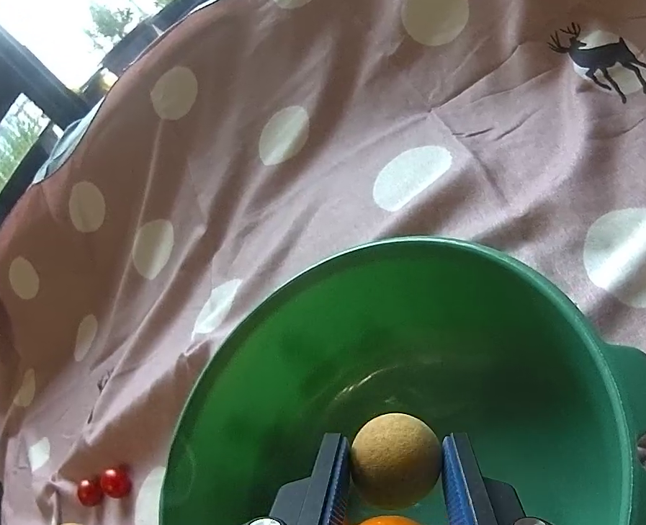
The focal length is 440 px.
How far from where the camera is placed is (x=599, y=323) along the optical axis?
0.185m

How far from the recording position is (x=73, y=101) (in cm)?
102.2

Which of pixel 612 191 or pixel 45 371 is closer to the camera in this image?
pixel 612 191

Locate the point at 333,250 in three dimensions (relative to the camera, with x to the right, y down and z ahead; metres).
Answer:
(0.007, -0.009, 0.331)

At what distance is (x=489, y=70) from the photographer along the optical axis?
0.344 meters

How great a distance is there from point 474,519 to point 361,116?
389mm

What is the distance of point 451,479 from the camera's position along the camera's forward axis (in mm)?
90

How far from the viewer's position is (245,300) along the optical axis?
0.352m

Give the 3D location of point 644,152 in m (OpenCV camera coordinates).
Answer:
(0.202, -0.081, 0.228)

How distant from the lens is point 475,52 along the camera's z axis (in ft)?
1.149

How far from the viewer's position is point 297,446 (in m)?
0.234

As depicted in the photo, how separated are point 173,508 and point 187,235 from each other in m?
0.326

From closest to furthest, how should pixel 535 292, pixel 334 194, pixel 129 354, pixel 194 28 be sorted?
pixel 535 292 → pixel 334 194 → pixel 129 354 → pixel 194 28

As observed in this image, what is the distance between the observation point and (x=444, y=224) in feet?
0.912

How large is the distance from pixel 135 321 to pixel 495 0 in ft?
1.608

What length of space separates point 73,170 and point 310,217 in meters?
0.391

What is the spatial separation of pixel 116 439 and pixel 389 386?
0.267 meters

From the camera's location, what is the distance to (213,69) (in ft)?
1.613

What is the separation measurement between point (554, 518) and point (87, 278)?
2.054 feet

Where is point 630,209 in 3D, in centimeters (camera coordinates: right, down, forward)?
(17.2, -3.7, 20.9)

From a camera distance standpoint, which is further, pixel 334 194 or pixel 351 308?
pixel 334 194

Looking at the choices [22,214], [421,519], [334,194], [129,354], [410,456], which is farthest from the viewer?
[22,214]
